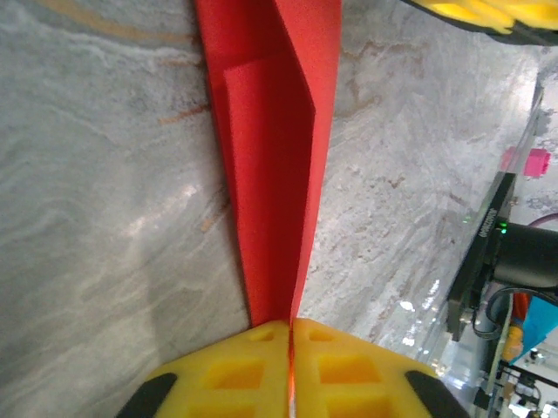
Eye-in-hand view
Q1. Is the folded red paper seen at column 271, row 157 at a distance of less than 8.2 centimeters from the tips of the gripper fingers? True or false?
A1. True.

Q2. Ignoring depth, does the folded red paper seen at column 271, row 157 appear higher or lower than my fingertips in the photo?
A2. Higher.

